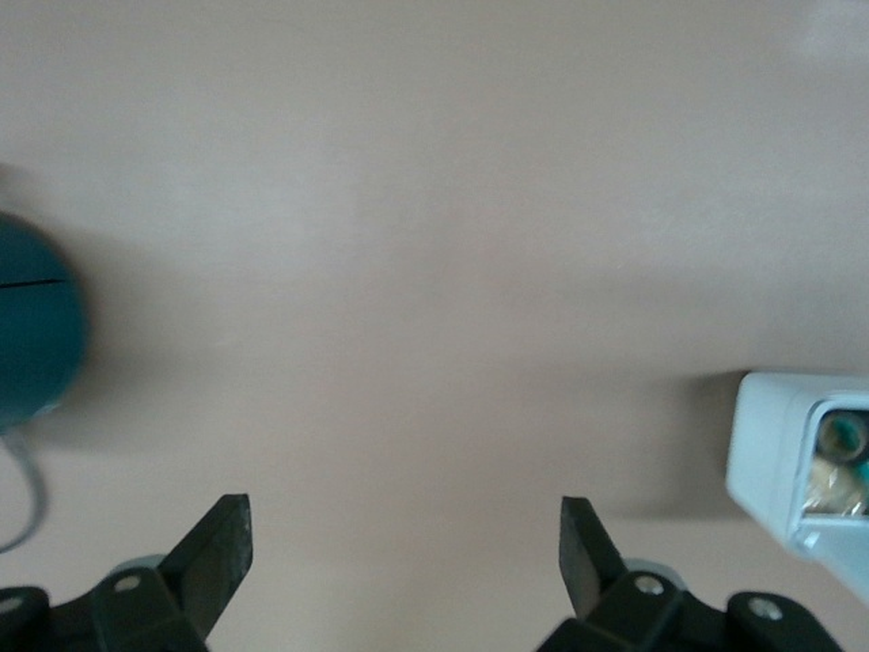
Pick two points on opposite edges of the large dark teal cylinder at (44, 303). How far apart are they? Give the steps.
Real size ≈ 17.8 cm
Edge pixels: (44, 238), (44, 410)
Size in pixels = 410 - 238 = 172 px
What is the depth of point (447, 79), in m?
0.509
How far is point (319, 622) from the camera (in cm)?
60.4
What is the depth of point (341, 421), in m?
0.565
